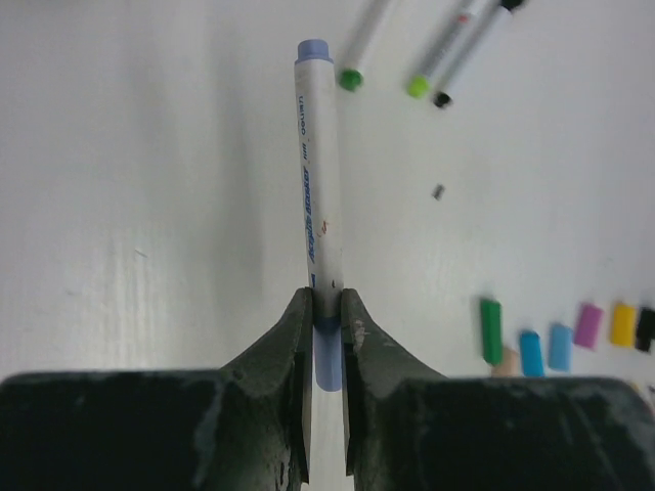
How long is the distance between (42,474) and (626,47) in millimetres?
370

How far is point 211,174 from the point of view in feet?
0.646

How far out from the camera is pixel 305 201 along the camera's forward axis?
0.445ft

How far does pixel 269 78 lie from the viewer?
0.202 metres

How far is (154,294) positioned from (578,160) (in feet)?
0.916

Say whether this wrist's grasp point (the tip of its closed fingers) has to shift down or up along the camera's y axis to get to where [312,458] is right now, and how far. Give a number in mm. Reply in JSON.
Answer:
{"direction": "down", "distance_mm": 103}

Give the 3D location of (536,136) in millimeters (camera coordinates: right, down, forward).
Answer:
(132, -71, 258)

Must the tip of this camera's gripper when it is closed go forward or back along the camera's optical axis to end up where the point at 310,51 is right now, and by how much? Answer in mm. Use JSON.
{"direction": "back", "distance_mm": 25}

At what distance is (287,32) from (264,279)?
0.128 m

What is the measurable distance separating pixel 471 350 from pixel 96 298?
0.215m

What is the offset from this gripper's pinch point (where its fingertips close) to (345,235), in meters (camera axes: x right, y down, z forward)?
(0.009, -0.024, 0.072)

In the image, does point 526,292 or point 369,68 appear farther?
point 526,292

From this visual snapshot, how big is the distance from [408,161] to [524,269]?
0.110 meters

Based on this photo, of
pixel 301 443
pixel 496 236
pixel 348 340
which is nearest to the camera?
pixel 301 443

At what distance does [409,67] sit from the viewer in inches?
8.88

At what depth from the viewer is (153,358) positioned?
19.5cm

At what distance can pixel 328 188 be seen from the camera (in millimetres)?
132

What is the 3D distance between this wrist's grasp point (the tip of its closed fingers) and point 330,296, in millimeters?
10

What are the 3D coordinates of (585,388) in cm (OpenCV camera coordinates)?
(2.1, 1.2, 3.3)

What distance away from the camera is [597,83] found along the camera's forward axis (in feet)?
0.890

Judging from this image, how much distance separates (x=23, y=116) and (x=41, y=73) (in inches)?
0.80

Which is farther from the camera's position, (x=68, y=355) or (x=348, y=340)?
(x=68, y=355)

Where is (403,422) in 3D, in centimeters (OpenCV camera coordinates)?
(0.7, 1.7, 3.9)

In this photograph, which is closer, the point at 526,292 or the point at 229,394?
the point at 229,394

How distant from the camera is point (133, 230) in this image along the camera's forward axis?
0.188 m

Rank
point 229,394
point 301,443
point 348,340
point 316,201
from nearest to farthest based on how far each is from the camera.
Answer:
point 229,394
point 301,443
point 348,340
point 316,201

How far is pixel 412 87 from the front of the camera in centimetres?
22.3
